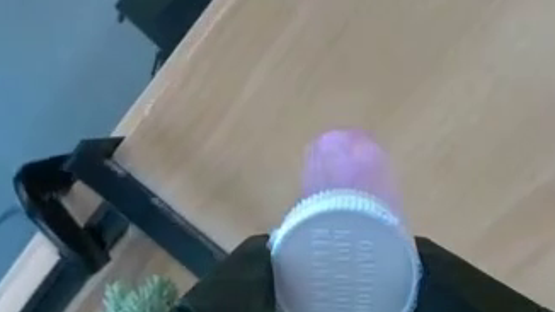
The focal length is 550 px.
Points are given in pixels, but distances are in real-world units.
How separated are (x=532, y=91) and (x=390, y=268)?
0.13 m

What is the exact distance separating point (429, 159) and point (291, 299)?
4.60 inches

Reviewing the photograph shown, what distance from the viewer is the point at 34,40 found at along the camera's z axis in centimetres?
107.4

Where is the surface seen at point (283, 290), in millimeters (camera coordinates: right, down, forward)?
(1, 23, 93)

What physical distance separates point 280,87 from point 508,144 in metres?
0.08

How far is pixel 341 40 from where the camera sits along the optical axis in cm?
19.6

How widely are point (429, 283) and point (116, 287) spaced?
0.810 ft

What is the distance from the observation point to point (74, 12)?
1.05m

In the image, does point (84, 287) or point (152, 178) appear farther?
point (84, 287)

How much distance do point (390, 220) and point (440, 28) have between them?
123mm

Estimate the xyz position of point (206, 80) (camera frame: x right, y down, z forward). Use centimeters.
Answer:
(-2.5, -2.7, 20.2)

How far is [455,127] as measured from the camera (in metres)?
0.19

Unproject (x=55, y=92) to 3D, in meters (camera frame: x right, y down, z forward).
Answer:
(-0.427, -0.121, 1.078)

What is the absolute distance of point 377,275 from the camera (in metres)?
0.09

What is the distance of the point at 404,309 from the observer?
90mm

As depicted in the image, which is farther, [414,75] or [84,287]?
[84,287]

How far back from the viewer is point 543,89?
0.618 ft

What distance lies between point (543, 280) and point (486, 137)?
0.06m

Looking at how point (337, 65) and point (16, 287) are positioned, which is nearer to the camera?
point (337, 65)

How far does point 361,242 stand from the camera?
0.293 feet

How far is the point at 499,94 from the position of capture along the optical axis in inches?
7.49

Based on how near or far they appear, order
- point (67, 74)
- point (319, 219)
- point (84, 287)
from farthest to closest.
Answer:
point (67, 74), point (84, 287), point (319, 219)

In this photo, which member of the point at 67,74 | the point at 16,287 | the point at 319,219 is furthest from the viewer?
the point at 67,74
